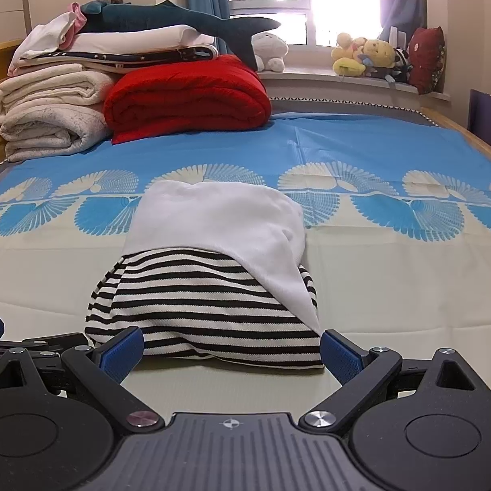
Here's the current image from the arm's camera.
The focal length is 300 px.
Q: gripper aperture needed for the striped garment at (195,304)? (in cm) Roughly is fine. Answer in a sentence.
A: The striped garment at (195,304) is roughly 12cm across.
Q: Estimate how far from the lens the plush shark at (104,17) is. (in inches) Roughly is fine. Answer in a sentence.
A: The plush shark at (104,17) has a depth from the camera of 32in.
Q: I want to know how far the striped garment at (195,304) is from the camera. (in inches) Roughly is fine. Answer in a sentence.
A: The striped garment at (195,304) has a depth from the camera of 13in.
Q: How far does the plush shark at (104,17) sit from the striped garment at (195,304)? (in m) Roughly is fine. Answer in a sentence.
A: Taking depth into account, the striped garment at (195,304) and the plush shark at (104,17) are 1.23m apart.
